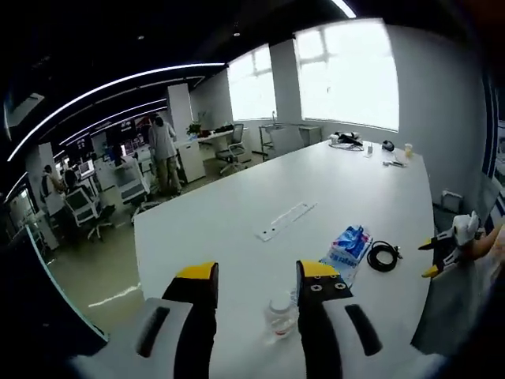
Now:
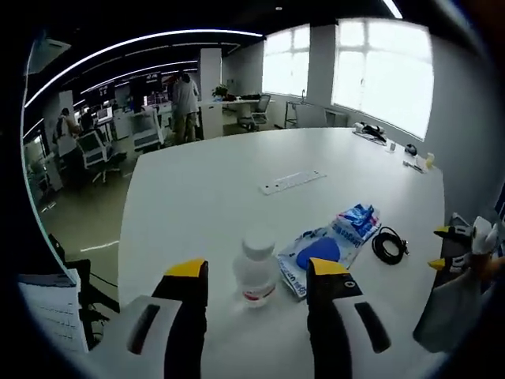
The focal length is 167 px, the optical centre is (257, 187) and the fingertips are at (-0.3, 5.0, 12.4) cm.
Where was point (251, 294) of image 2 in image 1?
[279, 330]
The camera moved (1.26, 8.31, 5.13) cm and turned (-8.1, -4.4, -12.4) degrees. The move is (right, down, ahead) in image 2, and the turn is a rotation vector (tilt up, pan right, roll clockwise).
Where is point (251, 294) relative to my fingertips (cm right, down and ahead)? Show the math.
In image 1: (279, 330)
Lens distortion: too large to triangulate
Depth by eye ≈ 17.7 cm
Right of the camera ≈ -0.8 cm
Down from the camera ≈ 13.4 cm
From the fingertips = (right, down, depth) - fingertips = (-0.8, 13.4, 17.7) - (-0.3, 5.0, 12.4) = (-0.5, 8.4, 5.3) cm
Would closing now pinch that exact spot? no
